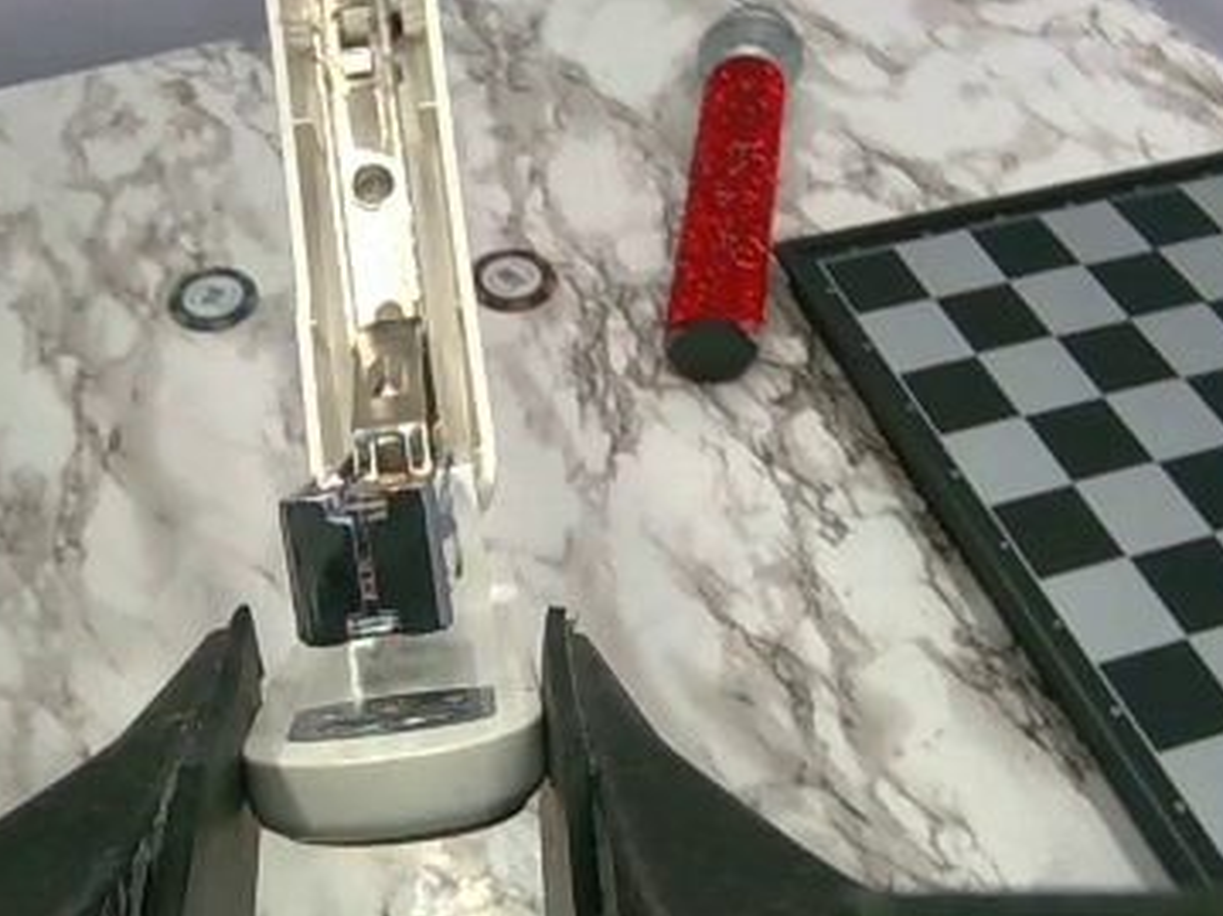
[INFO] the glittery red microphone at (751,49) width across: 37 millimetres
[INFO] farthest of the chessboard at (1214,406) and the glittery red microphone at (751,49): the glittery red microphone
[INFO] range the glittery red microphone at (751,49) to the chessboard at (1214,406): 269 millimetres
